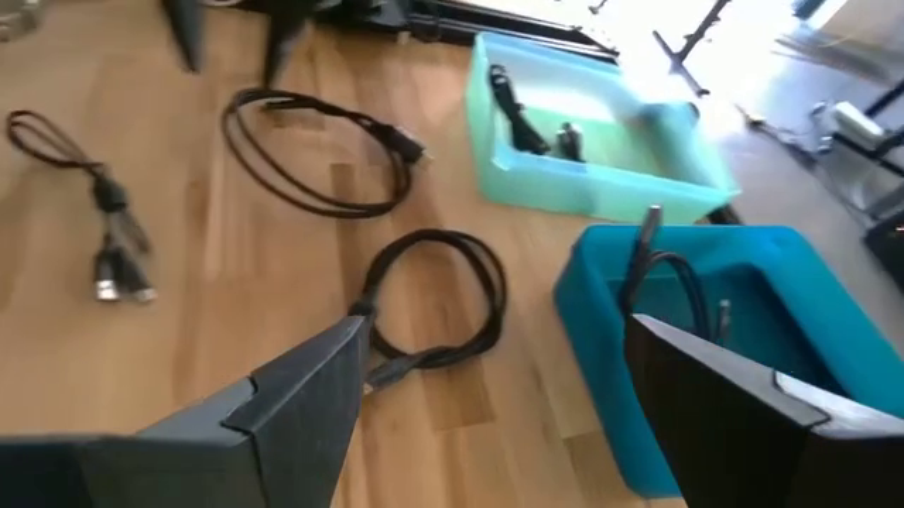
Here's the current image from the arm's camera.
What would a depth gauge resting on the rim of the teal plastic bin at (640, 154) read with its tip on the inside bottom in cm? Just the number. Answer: 6.2
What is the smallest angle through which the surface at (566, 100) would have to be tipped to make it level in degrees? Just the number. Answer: 58
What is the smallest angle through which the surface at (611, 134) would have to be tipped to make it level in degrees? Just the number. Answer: 2
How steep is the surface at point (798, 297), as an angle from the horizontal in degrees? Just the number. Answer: 86
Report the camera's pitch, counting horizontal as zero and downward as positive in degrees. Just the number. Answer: 50
